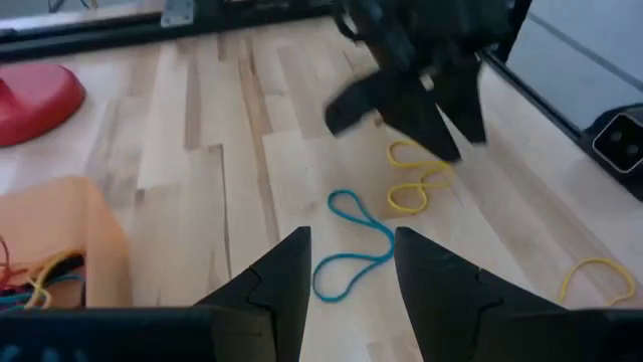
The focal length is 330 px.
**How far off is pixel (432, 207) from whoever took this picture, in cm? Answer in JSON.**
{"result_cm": 29}

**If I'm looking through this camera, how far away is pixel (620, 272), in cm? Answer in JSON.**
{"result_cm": 24}

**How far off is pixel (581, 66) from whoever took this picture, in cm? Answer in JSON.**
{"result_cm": 190}

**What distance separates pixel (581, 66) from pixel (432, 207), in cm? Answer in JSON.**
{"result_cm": 227}

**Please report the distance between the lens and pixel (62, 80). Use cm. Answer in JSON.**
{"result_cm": 40}

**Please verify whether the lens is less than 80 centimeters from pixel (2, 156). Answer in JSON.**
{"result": true}

